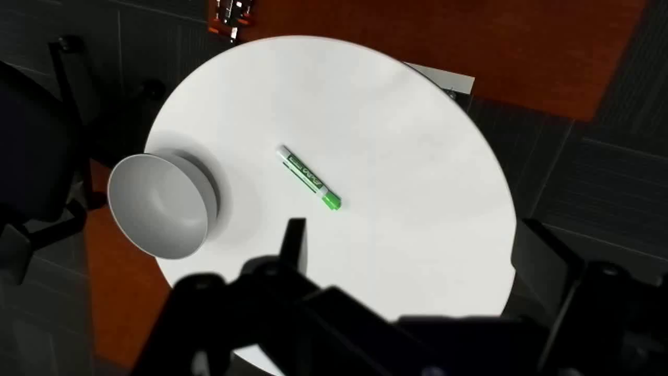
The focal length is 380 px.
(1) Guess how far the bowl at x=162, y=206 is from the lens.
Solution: approx. 65.2 centimeters
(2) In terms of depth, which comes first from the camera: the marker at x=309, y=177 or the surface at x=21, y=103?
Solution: the marker at x=309, y=177
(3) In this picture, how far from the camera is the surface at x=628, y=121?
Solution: approx. 111.9 centimeters
